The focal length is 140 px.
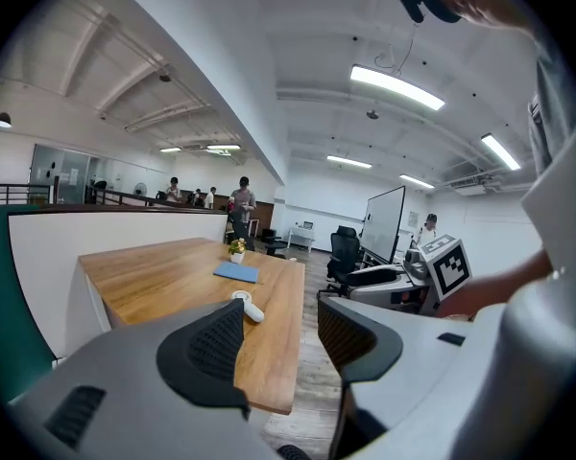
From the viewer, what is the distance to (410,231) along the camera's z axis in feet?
15.018

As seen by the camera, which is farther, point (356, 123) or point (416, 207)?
point (416, 207)

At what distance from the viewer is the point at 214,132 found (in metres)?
3.939

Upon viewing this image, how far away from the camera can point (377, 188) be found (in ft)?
15.371

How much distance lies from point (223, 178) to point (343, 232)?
5.026 meters

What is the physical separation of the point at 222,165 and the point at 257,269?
5849 mm

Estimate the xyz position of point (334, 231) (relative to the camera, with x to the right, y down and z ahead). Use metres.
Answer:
(1.635, 0.054, 4.999)

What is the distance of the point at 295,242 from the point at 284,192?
1.843 meters

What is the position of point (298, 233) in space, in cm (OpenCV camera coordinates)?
(34.3, 11.6, 493.3)

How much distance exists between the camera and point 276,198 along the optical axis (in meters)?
5.104

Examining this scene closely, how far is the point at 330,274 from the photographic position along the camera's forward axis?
208.2 cm

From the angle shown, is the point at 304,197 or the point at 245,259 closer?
the point at 245,259

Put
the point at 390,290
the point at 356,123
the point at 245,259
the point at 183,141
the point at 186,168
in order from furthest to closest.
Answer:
the point at 186,168
the point at 183,141
the point at 356,123
the point at 245,259
the point at 390,290

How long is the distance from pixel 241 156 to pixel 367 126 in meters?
4.421

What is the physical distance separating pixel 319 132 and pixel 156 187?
6.494 meters

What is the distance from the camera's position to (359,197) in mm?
4787

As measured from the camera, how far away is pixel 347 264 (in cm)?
220.1

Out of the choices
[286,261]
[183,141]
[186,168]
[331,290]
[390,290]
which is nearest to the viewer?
[390,290]

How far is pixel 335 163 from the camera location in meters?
4.565

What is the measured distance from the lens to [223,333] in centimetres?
6.5

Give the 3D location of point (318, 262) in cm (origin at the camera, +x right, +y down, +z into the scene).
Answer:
(84.6, 90.0, 398.3)

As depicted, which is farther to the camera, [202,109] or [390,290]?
[202,109]

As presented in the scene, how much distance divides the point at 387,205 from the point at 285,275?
1.739m
